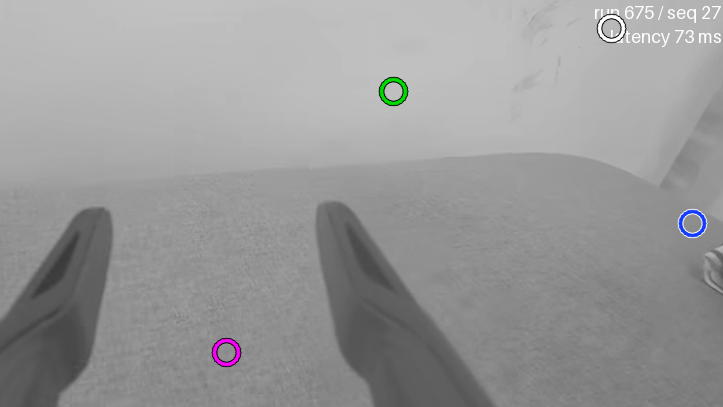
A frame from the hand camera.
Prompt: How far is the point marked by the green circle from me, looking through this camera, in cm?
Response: 68.6cm

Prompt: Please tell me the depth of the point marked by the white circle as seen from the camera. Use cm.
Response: 83.1cm

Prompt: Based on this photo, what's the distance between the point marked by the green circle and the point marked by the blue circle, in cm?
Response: 33.4cm

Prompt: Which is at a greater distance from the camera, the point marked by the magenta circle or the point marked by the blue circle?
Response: the point marked by the blue circle

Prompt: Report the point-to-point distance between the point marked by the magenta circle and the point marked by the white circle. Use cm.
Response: 78.8cm

